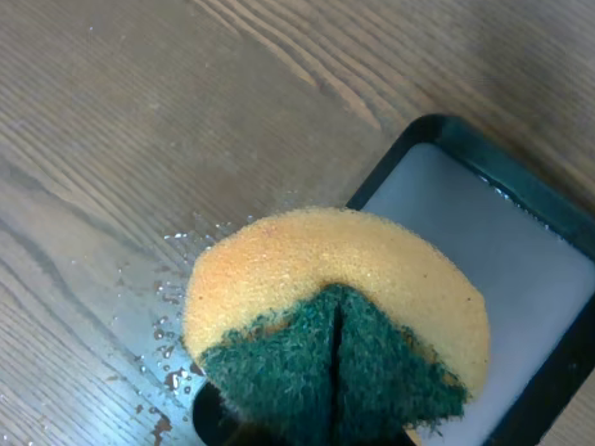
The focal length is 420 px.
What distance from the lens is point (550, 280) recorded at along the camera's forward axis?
291 mm

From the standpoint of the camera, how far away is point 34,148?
350 mm

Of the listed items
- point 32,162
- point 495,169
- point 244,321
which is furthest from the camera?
point 32,162

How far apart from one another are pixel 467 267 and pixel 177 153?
239 millimetres

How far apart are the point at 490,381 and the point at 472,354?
25.4 cm

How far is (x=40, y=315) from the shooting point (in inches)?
13.15

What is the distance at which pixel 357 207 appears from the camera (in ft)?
0.995

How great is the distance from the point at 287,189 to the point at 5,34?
0.276m

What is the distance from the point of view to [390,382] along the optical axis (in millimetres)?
67

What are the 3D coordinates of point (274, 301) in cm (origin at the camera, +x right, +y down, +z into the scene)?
(-0.4, 1.4, 7.6)

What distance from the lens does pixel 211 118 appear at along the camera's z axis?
33.7 centimetres

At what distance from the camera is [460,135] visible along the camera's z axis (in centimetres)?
28.4

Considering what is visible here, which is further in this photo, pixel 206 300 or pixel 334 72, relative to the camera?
pixel 334 72

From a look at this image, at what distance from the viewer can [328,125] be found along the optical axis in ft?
1.069

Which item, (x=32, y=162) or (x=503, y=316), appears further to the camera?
(x=32, y=162)

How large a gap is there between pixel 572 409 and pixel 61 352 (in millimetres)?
382

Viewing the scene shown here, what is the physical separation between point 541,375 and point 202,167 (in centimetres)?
29.2

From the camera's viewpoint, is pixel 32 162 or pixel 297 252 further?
pixel 32 162

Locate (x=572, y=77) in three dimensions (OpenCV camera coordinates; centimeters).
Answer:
(21.3, -11.2, 30.9)

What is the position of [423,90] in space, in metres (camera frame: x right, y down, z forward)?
(0.099, -0.103, 0.321)

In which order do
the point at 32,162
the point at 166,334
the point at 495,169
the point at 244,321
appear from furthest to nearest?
the point at 32,162 → the point at 166,334 → the point at 495,169 → the point at 244,321

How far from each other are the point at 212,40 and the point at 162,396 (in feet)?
0.925

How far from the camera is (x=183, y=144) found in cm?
33.7
